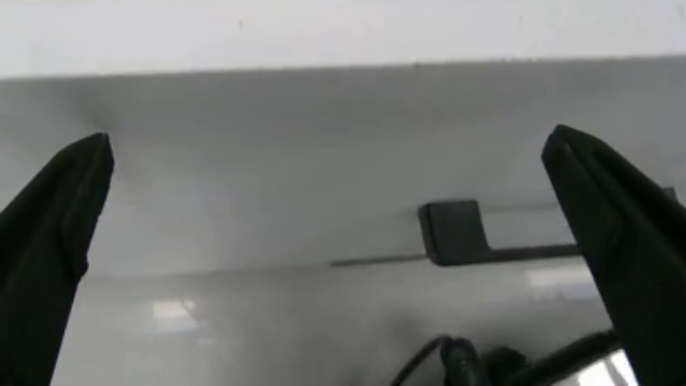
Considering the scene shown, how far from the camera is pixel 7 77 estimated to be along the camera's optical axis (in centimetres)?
10.0

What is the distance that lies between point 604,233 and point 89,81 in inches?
3.89

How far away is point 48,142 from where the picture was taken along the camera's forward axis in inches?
4.89

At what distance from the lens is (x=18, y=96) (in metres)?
0.105

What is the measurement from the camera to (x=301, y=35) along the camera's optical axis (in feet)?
0.367

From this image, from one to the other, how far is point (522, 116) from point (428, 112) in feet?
0.083

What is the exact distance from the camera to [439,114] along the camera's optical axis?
0.139 metres

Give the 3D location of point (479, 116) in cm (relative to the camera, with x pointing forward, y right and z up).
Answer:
(14.3, 3.3, 1.9)

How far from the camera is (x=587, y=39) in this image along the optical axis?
0.125 metres

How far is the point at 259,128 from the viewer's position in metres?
0.133

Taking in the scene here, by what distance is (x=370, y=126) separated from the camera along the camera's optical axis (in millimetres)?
143

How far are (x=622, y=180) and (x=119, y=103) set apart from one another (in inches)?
3.83

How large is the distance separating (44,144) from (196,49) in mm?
48

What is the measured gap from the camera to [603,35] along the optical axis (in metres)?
0.126

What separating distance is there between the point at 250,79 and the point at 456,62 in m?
0.042

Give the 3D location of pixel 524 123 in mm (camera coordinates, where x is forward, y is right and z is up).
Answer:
(150, 46, 18)

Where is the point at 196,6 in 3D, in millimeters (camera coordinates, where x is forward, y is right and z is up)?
(108, -29, 36)
